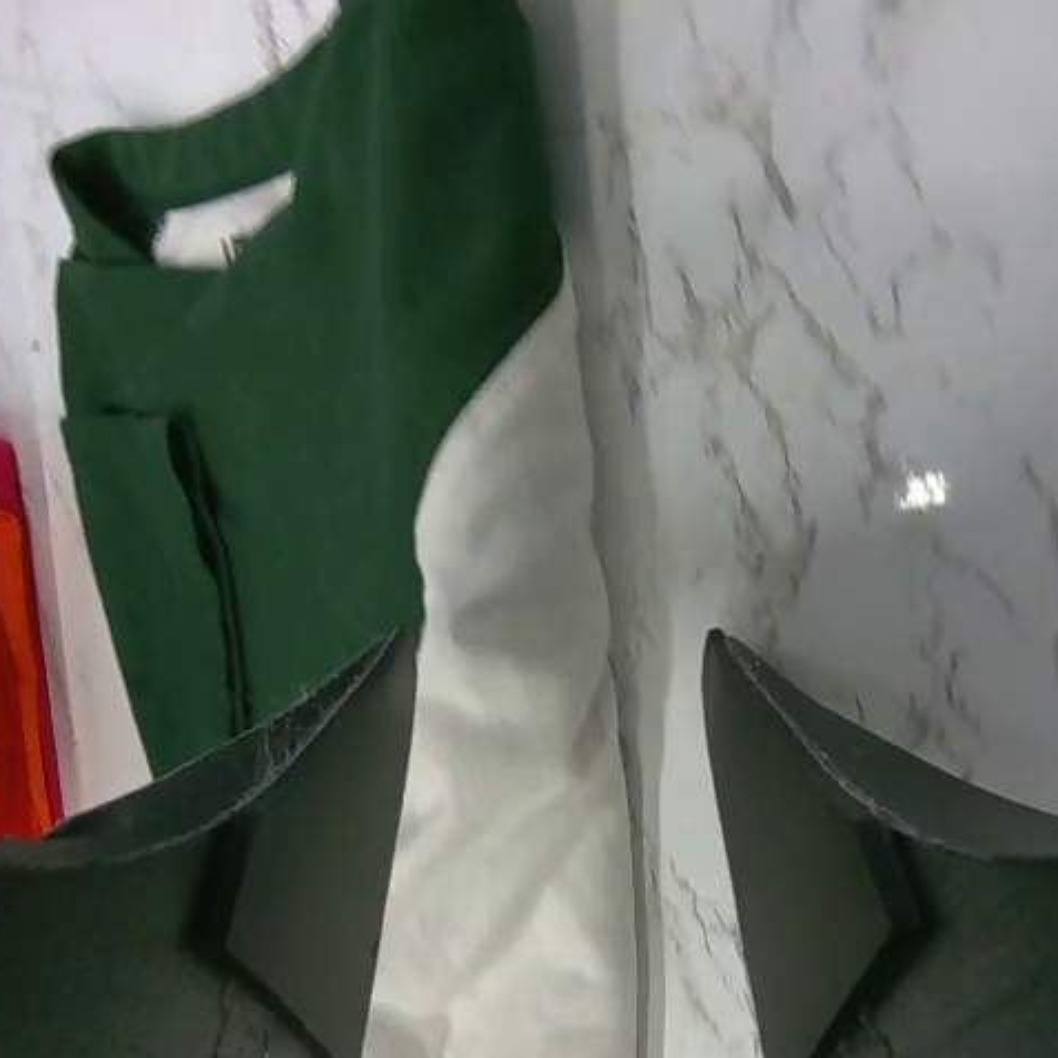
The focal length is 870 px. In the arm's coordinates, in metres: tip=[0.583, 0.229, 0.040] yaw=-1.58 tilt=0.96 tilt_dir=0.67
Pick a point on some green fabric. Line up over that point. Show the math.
Green fabric: pixel (265, 404)
Where the gripper would land: (589, 644)
Offset right in the picture ≈ -0.123 m
Offset up in the picture ≈ 0.041 m
Picture right, in the arm's axes = (cos(yaw), sin(yaw)) = (cos(-1.58), sin(-1.58)) = (-0.009, -1.000)
Picture up, in the arm's axes = (-sin(yaw), cos(yaw)) = (1.000, -0.009)
Move = offset right × picture right + offset up × picture up = -0.123 × (-0.009, -1.000) + 0.041 × (1.000, -0.009) = (0.042, 0.123) m
Target = tip + move = (0.583, 0.229) + (0.042, 0.123) = (0.625, 0.352) m
Distance to move = √(0.042² + 0.123²) = 0.130 m
Lined up before moving (within 0.02 m)? 0.130 ≥ 0.02, so no
